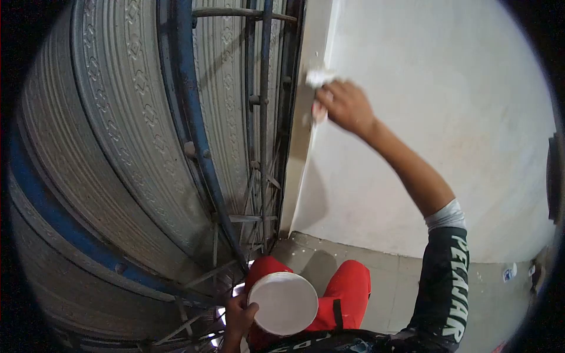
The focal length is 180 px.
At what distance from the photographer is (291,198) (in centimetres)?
72.3

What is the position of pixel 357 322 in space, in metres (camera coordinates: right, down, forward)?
(0.251, 0.502, 0.441)

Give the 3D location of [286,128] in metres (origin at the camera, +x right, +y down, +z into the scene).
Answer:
(0.004, -0.138, 0.488)

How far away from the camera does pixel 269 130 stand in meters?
0.500

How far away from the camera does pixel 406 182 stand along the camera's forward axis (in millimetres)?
274

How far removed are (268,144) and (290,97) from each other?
0.165 metres

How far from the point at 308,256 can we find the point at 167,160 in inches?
36.03

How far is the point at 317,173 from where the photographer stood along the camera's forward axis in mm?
677

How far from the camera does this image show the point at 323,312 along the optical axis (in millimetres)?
493

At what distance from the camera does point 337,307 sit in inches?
19.48

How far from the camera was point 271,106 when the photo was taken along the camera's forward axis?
0.443m

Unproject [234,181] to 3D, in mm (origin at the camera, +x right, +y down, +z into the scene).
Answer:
(-126, 6, 438)

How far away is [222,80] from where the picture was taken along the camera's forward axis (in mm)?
255

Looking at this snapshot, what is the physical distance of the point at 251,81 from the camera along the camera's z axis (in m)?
0.274
